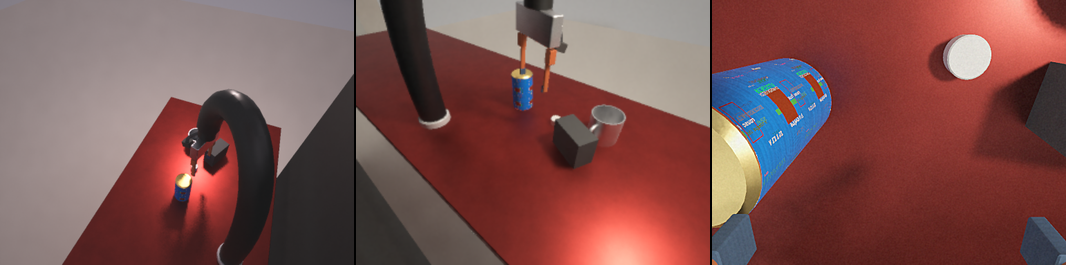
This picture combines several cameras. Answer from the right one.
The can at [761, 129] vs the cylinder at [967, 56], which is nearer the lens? can
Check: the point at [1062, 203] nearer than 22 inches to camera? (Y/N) Y
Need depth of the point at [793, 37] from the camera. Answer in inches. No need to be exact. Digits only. 8
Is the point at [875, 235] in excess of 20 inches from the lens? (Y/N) N
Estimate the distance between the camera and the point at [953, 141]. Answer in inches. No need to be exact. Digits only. 9
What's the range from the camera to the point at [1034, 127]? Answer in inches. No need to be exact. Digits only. 8
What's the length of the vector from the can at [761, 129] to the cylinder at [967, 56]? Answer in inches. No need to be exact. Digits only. 5
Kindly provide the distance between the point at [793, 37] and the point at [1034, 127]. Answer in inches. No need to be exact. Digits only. 8
